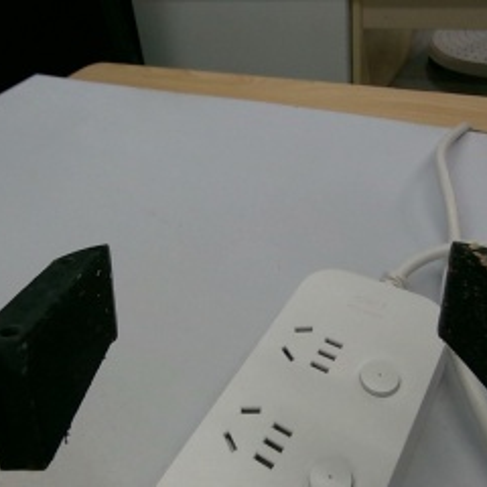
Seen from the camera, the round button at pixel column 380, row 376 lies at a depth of 7 inches.
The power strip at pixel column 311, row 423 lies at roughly 6 inches from the camera.
